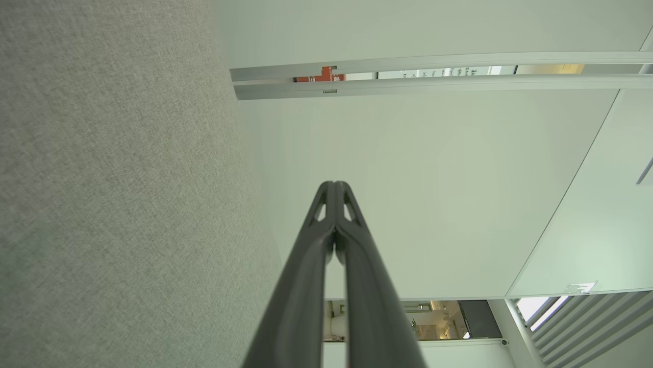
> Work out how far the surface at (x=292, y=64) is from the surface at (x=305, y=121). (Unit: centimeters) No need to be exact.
15 cm
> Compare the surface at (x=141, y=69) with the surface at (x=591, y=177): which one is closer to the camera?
The surface at (x=141, y=69)
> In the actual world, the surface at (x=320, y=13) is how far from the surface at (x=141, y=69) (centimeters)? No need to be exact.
47 cm
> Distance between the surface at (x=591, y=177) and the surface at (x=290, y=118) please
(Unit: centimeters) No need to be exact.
88 cm
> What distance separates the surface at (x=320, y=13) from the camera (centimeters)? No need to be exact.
54 cm
